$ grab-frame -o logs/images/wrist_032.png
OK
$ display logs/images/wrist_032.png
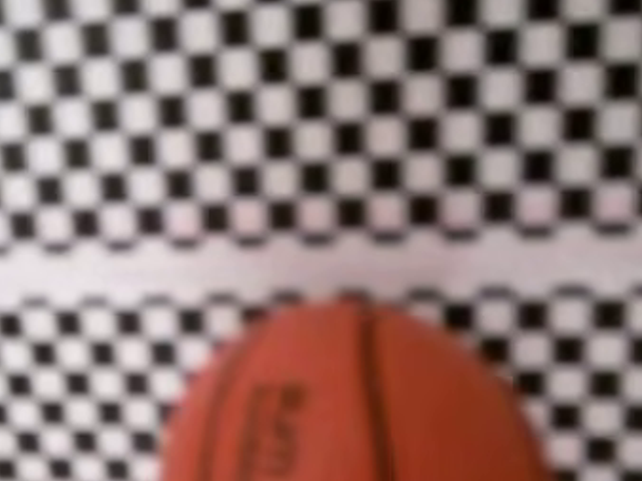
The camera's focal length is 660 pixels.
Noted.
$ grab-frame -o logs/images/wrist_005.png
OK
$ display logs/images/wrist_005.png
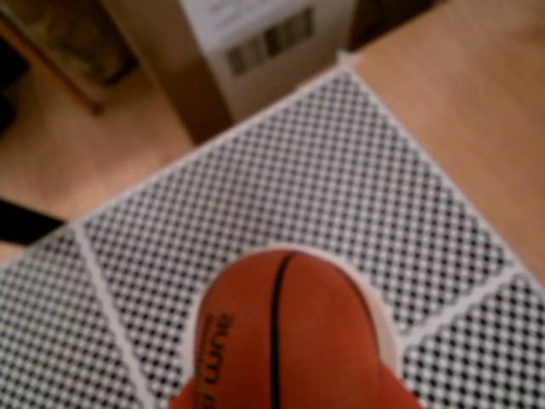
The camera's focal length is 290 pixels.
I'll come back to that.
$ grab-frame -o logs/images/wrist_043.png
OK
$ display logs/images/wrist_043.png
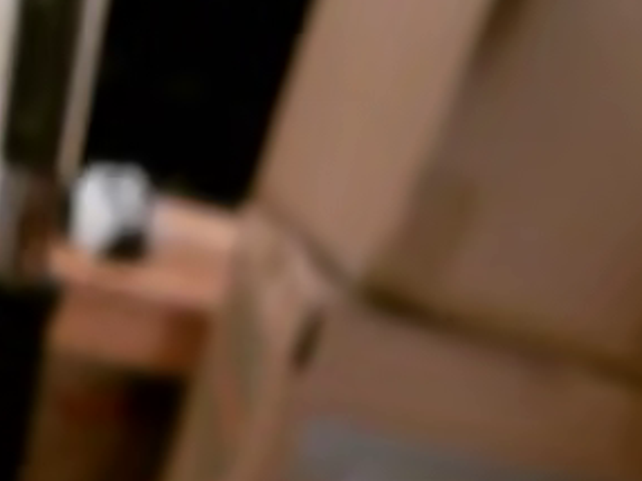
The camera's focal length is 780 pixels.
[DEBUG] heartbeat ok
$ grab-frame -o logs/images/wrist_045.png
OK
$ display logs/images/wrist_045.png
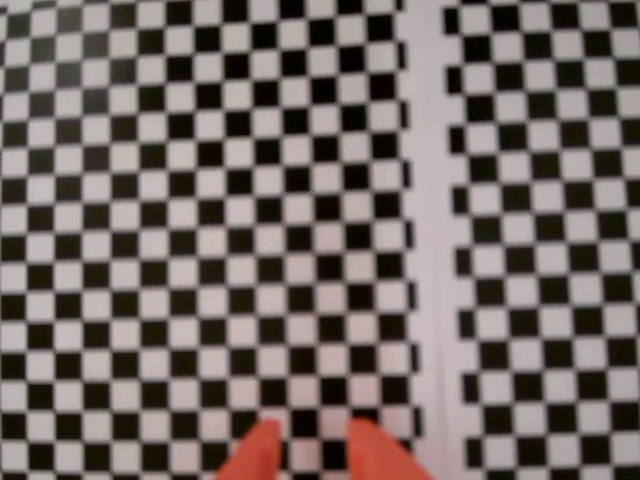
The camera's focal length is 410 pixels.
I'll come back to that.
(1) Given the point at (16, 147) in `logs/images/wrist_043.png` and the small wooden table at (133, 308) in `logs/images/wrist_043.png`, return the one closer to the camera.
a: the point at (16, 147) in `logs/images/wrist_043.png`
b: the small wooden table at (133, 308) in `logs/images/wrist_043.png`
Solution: a
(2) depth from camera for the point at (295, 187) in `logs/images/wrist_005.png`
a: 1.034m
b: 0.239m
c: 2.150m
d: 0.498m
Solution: b
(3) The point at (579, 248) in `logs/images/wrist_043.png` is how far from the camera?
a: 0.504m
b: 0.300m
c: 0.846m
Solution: a
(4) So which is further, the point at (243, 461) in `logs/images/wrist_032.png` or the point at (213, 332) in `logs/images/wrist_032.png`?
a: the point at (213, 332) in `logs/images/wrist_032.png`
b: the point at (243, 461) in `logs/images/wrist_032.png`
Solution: a
